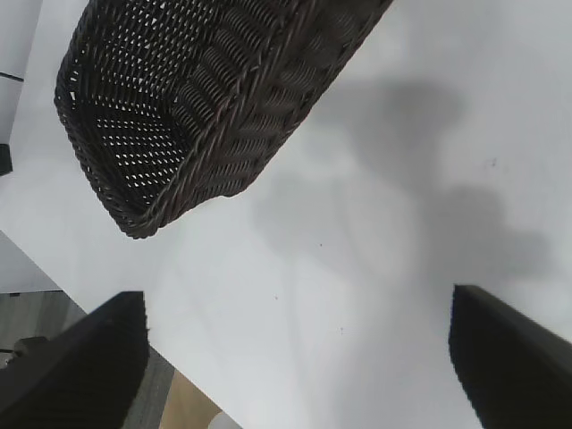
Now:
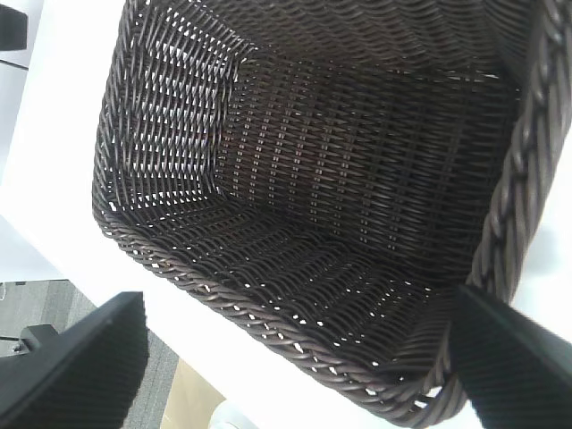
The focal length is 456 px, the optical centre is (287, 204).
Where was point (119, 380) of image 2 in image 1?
on the gripper
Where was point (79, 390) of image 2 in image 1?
on the gripper
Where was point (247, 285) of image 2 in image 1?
moved
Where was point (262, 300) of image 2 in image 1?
moved
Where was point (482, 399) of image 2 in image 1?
on the gripper
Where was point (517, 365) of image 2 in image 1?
on the gripper
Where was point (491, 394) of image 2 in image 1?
on the gripper
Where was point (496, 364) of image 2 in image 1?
on the gripper
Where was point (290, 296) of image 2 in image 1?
moved
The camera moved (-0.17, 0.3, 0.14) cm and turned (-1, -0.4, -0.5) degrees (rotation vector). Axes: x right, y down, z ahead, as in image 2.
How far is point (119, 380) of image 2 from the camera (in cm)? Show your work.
Same point in image 1: it moves with the camera, so can't triangulate
Depth ≈ 10.6 cm
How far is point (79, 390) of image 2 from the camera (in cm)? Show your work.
Same point in image 1: it moves with the camera, so can't triangulate
Depth ≈ 8.8 cm
